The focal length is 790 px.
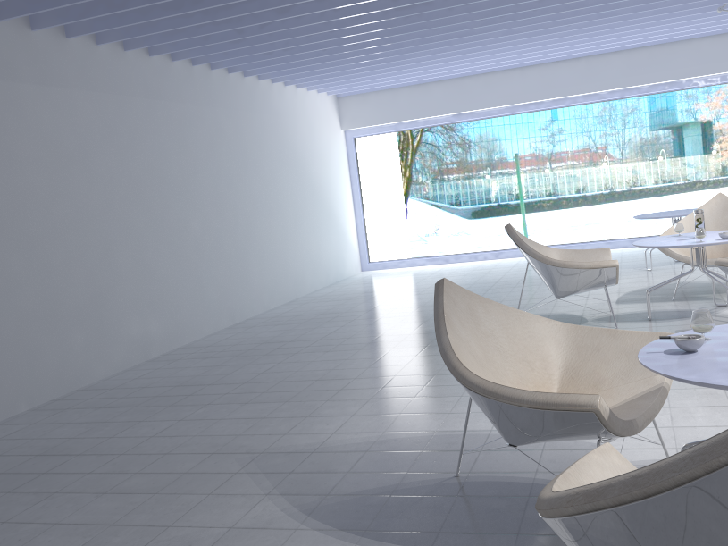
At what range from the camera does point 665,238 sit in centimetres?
556

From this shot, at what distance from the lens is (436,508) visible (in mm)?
2723

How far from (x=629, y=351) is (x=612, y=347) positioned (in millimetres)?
69

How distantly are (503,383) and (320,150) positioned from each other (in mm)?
7771

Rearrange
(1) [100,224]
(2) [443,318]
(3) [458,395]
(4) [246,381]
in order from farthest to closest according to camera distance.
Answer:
(1) [100,224]
(4) [246,381]
(3) [458,395]
(2) [443,318]

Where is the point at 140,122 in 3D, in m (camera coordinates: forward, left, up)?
(6.48, 1.82, 1.23)

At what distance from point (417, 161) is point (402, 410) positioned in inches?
353

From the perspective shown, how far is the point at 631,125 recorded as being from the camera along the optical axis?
11.5 meters

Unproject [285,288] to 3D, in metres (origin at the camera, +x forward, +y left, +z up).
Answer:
(8.85, 0.88, -0.17)

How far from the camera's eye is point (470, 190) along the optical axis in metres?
12.4

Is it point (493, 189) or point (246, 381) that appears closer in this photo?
point (246, 381)

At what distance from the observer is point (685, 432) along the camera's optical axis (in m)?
3.16

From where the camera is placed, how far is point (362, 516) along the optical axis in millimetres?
2733

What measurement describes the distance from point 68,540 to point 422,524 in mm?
1284

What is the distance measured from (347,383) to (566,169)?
814cm

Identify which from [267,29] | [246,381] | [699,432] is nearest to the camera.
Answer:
[699,432]

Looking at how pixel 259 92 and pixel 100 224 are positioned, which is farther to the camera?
pixel 259 92

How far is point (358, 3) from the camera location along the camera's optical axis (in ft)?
18.7

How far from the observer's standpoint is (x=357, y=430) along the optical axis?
3736 millimetres

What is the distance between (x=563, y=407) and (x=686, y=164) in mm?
10168

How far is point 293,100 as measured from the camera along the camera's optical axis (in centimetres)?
951

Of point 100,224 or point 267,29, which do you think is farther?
point 267,29

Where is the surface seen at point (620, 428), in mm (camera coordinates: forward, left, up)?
(2307, -748, -454)
